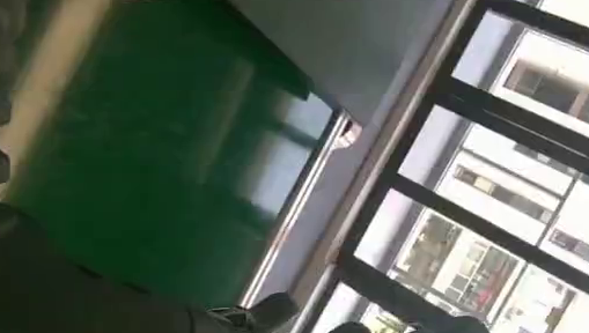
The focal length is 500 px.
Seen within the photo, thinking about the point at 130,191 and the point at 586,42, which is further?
the point at 586,42

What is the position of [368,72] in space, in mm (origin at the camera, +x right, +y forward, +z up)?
(103, 691, 129)

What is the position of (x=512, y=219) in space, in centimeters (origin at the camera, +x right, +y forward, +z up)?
(124.2, 272.1, -29.7)

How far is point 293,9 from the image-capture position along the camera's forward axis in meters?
0.502

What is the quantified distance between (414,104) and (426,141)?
250mm

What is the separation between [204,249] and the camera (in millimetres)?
642

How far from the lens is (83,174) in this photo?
1.426ft

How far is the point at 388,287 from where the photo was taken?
109.64 inches

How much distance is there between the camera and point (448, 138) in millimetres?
2874

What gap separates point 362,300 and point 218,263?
89.46 inches

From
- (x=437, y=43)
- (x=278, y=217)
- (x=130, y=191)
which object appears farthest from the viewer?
(x=437, y=43)

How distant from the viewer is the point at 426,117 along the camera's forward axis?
8.933 feet

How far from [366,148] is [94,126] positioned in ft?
7.452

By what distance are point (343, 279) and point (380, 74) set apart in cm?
229.3

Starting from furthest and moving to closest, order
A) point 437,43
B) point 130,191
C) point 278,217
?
1. point 437,43
2. point 278,217
3. point 130,191

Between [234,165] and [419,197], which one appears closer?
[234,165]

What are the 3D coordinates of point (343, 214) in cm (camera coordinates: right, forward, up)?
(26.5, 266.0, -25.8)

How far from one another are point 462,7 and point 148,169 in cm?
246.0

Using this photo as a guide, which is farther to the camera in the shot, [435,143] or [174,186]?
[435,143]

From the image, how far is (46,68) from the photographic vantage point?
0.366m

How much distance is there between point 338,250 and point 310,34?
2244mm

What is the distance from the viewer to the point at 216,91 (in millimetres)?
524

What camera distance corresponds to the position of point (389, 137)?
2629 millimetres
